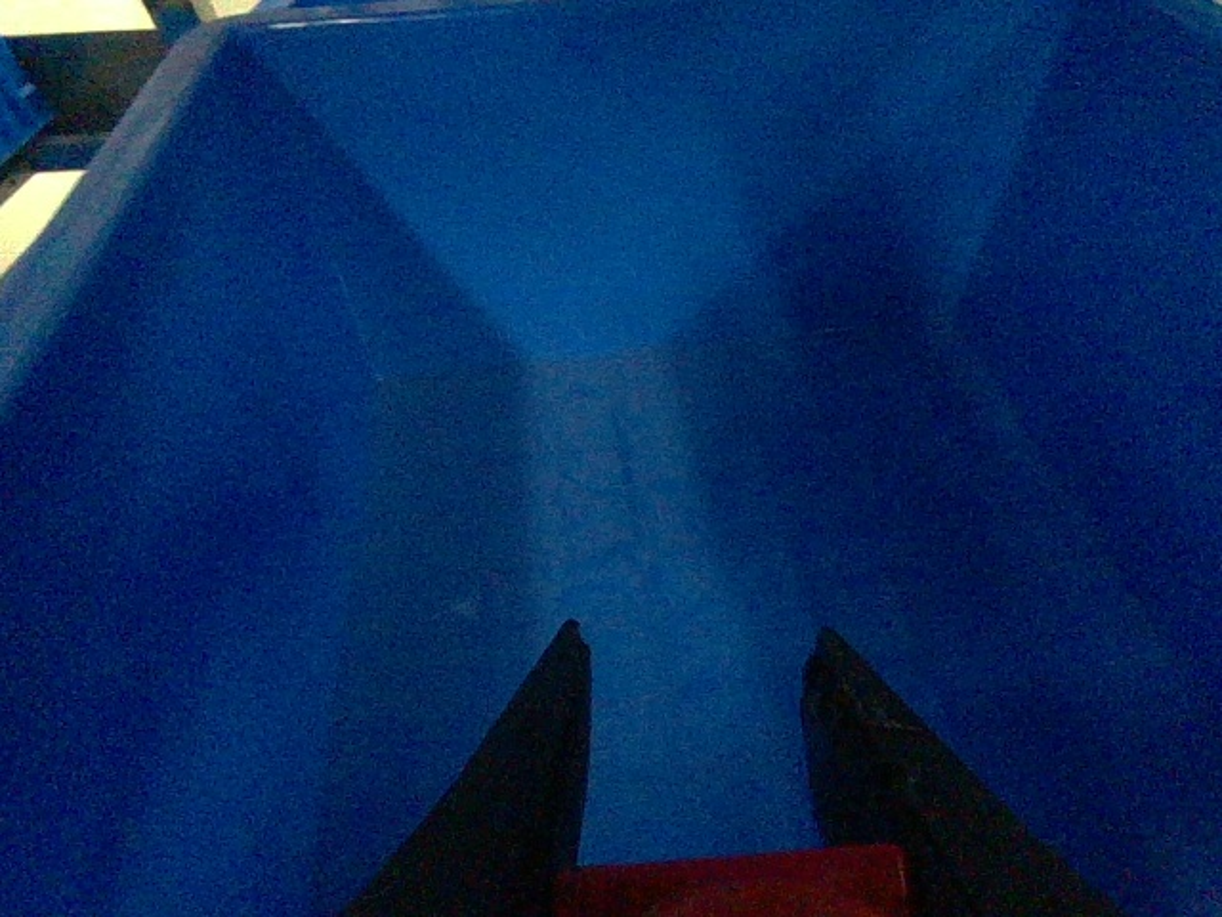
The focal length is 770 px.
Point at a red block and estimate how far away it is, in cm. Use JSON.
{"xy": [736, 883], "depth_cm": 6.5}
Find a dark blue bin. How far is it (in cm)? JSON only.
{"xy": [631, 287], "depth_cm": 38.0}
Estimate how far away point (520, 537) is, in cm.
32.9
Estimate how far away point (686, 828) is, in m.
0.242
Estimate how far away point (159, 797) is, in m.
0.175
